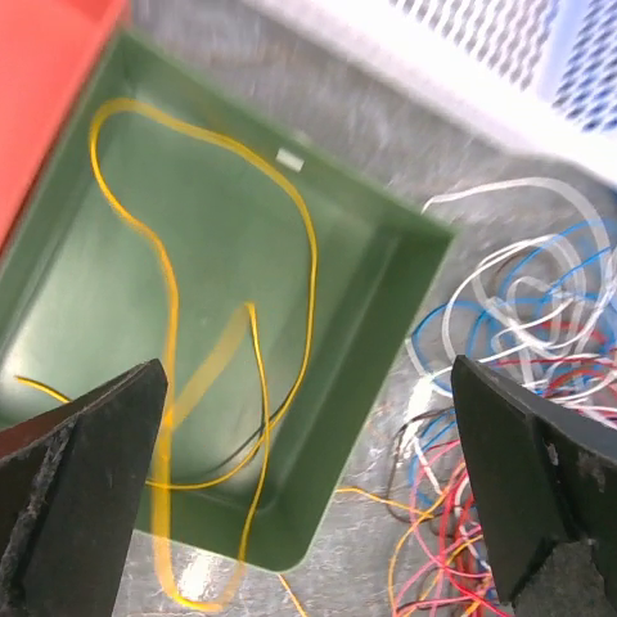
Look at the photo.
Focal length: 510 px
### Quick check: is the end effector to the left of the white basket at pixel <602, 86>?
Yes

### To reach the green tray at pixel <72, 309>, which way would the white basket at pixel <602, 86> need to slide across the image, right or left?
Left

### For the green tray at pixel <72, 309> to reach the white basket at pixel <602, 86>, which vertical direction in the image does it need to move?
Up

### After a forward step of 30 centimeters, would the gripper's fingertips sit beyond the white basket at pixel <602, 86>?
Yes

